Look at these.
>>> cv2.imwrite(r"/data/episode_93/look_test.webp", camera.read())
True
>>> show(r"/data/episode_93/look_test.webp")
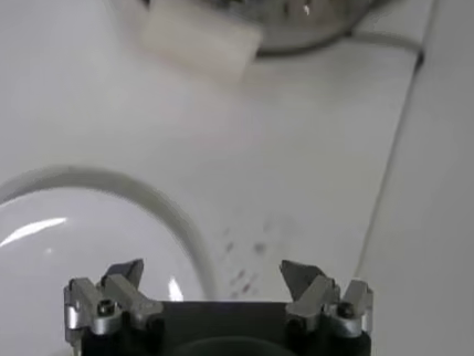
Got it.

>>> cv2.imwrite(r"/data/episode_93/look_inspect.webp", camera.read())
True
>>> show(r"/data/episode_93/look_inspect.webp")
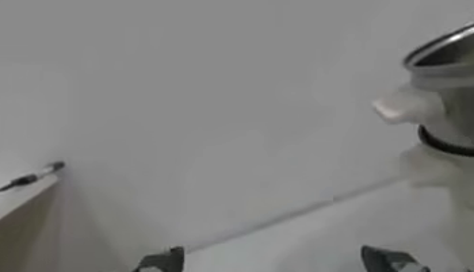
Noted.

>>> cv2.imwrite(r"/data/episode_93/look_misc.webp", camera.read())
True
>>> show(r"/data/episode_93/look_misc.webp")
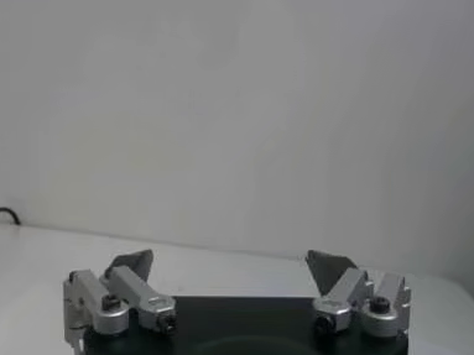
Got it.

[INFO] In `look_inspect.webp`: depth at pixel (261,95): 70.0 cm
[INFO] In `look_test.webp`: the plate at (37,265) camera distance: 40.2 cm
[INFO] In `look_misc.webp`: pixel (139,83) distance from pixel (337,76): 27.0 cm
